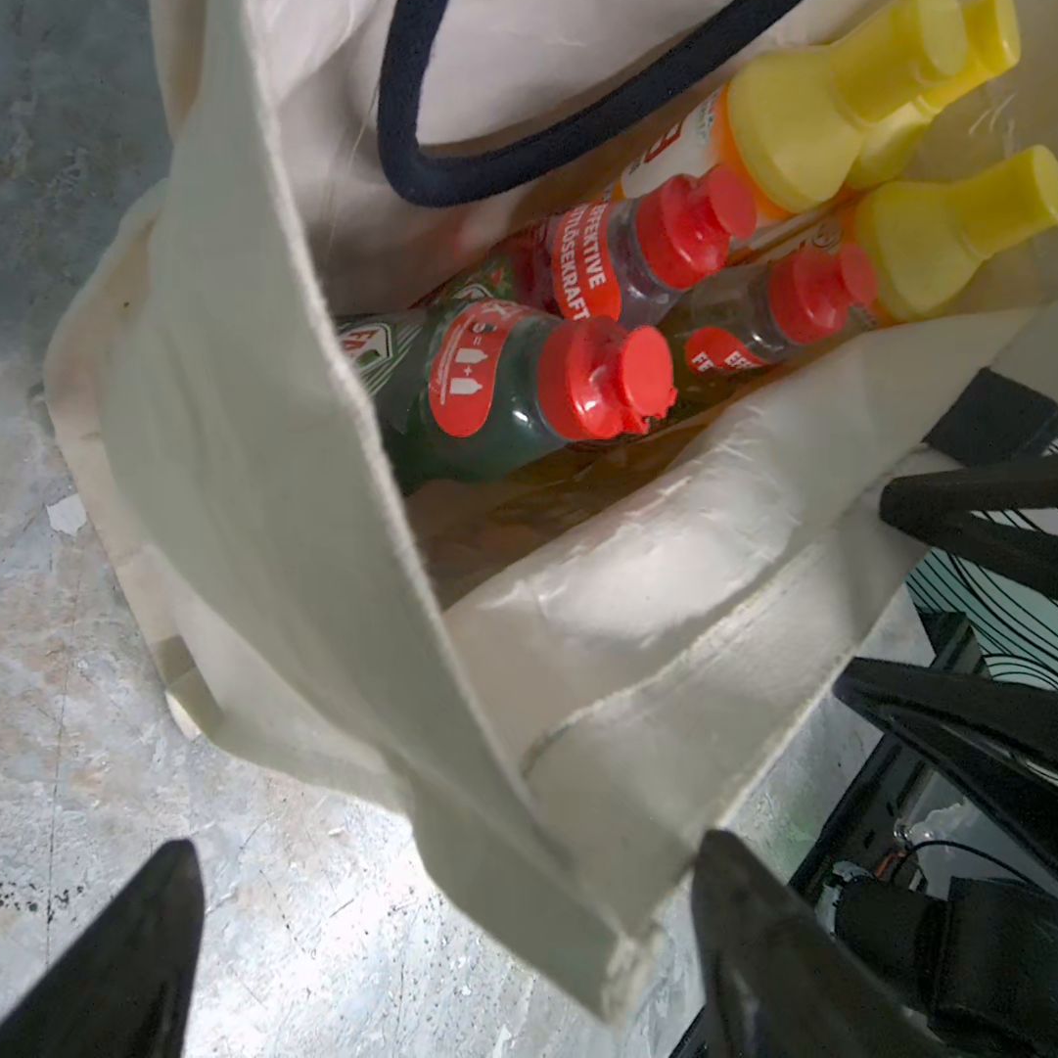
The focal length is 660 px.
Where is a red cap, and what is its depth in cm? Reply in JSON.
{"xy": [699, 211], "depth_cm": 19.9}
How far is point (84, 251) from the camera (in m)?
0.297
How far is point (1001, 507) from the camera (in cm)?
20.2
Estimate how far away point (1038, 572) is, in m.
0.214
